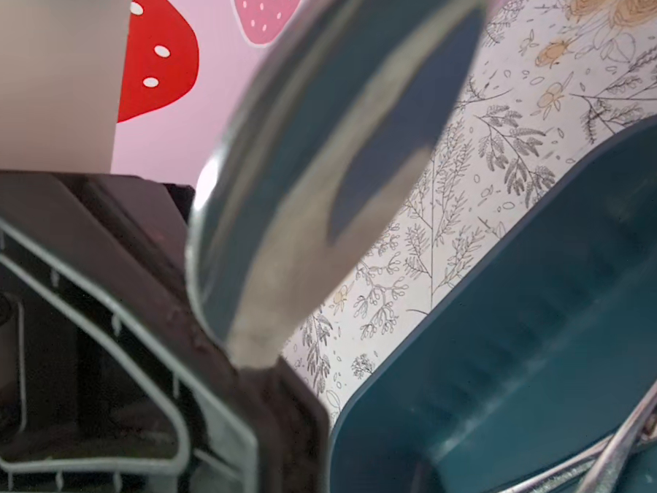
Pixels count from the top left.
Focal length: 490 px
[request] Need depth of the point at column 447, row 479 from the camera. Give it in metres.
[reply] Approximately 0.301 m.
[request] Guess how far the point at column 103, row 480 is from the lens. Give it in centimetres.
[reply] Approximately 7.7 cm.
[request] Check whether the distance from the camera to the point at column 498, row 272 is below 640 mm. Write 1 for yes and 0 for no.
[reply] 1
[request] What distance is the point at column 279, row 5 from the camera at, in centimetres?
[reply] Approximately 48.7 cm.
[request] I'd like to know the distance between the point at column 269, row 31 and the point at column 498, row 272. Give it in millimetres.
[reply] Approximately 342 mm.
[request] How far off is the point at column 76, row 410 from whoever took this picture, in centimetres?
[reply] Approximately 9.8 cm.
